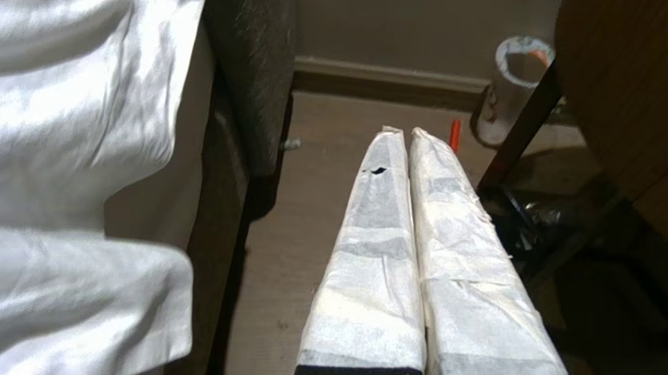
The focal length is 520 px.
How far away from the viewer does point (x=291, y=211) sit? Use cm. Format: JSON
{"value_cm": 85.9}
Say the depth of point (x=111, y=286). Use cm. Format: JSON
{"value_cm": 22.0}
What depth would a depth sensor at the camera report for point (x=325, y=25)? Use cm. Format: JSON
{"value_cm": 82.9}
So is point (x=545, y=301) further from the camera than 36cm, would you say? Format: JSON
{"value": true}
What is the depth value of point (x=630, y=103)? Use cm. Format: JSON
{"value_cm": 32.1}
